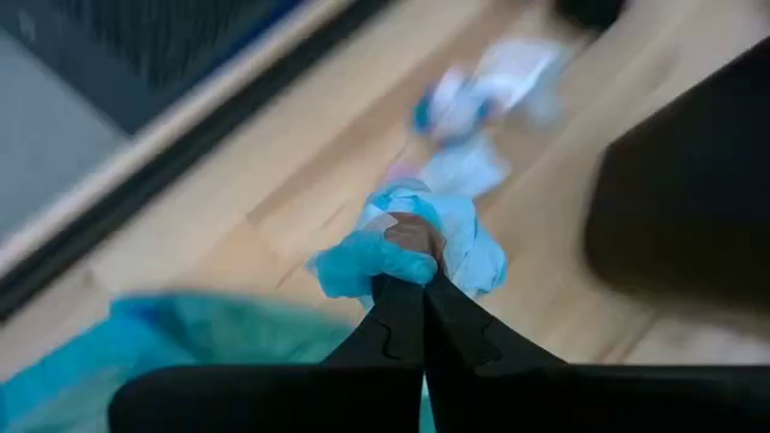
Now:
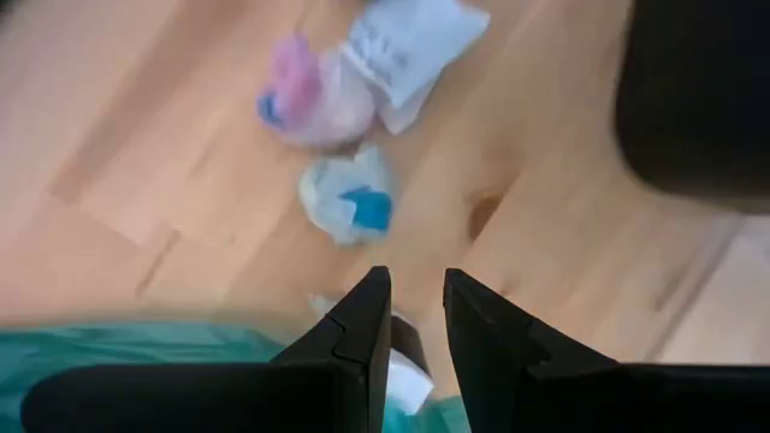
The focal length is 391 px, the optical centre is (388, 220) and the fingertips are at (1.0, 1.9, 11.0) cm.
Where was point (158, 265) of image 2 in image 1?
[289, 275]
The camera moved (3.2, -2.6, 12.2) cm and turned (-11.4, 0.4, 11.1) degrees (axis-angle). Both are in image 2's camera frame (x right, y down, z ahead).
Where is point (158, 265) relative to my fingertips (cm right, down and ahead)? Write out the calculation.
Match in image 1: (289, 275)
Lens distortion: small
With the camera's turn undone = (289, 275) rotated by (11.4, -0.4, -11.1) degrees = (292, 215)
Disparity in x = 292 - 158 = 134 px
Pixels from centre = 292 - 388 = -96 px
Depth = (focal length * move right - pixels from centre * move ahead) / disparity = (391 * 3.2 - (-96) * 12.2) / 134 = (1251.2 - (-1171.2)) / 134 = 2422.4 / 134 = 18.1 cm
Right of the camera = (x - centre x) * depth / focal length = (158 - 388) * 18.1 / 391 = -10.6 cm
Down from the camera = (y - centre y) * depth / focal length = (265 - 220) * 18.1 / 391 = 2.1 cm
Offset = (right, down, depth) - fingertips = (-10.6, 2.1, 18.1) - (1.0, 1.9, 11.0) = (-11.6, 0.2, 7.1) cm
Between the fingers? no
